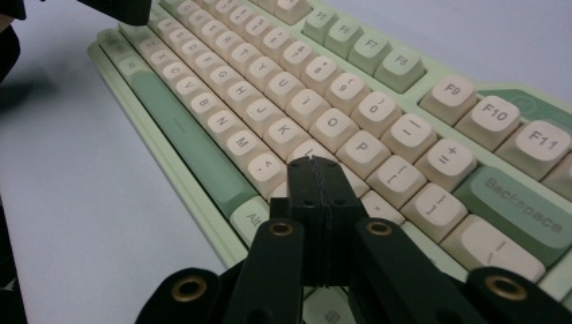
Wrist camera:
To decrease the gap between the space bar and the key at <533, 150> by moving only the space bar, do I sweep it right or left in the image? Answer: right
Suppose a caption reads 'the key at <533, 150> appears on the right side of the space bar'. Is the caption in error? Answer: no
